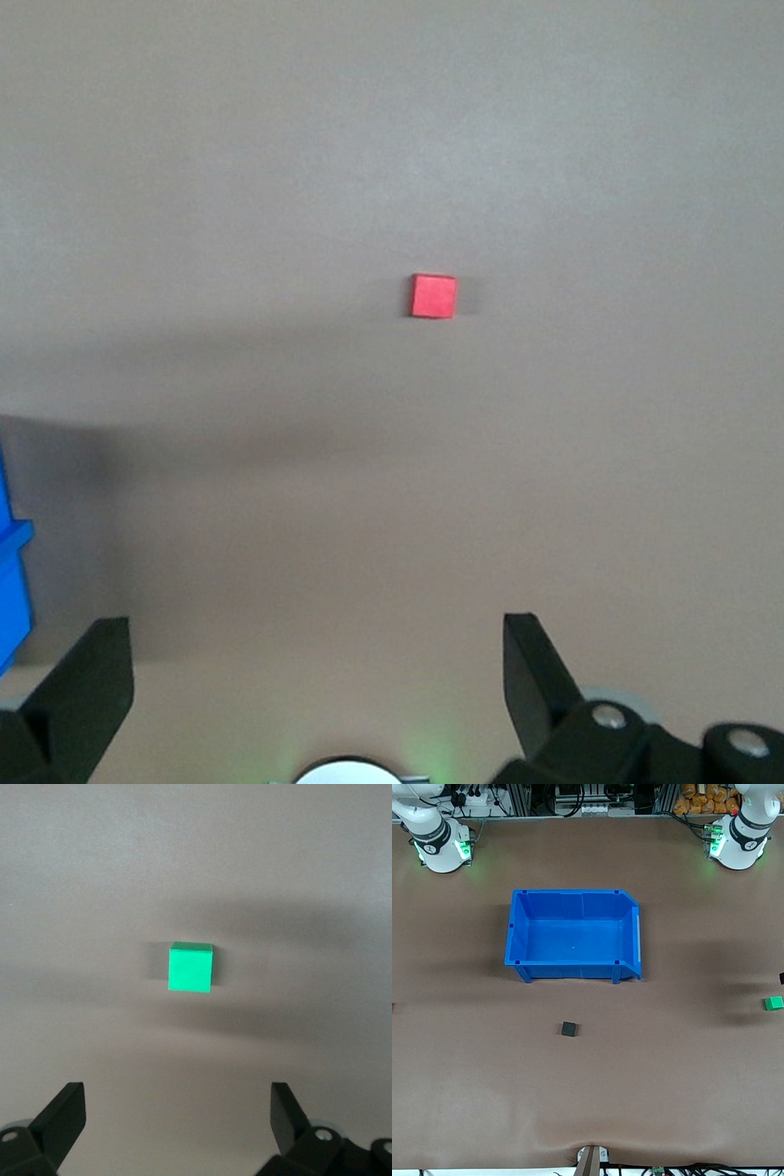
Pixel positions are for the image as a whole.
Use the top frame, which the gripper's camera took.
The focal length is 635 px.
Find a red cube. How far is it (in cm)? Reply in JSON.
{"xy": [432, 296], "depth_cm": 54.9}
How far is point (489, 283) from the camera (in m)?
0.58
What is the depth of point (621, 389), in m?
0.60
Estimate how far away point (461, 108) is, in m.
0.54
